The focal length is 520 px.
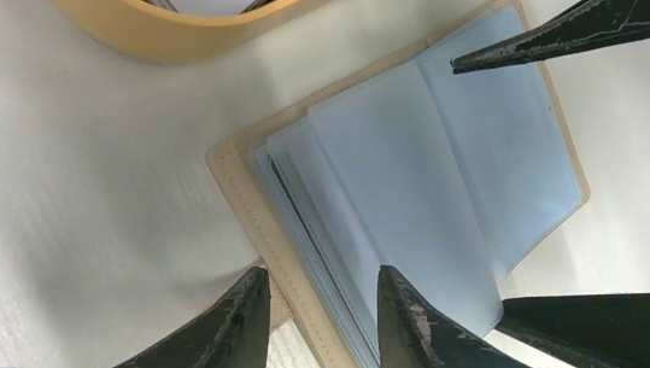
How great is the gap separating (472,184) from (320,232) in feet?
0.228

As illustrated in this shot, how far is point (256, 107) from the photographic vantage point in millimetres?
176

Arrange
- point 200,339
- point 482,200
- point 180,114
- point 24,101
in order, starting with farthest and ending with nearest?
point 482,200
point 180,114
point 24,101
point 200,339

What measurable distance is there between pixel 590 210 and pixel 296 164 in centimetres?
16.8

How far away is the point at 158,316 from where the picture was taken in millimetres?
155

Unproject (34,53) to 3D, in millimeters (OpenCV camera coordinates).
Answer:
(-80, -36, 145)

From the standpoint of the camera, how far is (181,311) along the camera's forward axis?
0.520 feet

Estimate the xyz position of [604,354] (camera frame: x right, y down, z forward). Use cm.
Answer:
(8.3, 5.0, 15.0)

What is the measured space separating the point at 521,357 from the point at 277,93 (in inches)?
6.23

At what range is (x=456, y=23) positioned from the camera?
22.2 centimetres

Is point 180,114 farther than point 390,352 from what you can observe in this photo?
Yes

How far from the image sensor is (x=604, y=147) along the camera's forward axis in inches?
10.51

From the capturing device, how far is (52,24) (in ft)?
0.485

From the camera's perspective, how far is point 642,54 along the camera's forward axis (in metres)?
0.288

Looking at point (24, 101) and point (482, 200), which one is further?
point (482, 200)

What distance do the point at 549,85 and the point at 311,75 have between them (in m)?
0.127

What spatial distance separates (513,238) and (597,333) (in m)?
0.063

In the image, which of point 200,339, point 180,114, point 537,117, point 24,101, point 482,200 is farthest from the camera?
point 537,117

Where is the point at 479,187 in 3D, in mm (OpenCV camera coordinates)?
(62, 2, 208)

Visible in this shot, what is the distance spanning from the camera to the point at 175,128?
162 mm

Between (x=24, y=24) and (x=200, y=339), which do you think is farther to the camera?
(x=24, y=24)

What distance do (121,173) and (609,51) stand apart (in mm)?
250

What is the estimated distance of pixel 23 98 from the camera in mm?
143
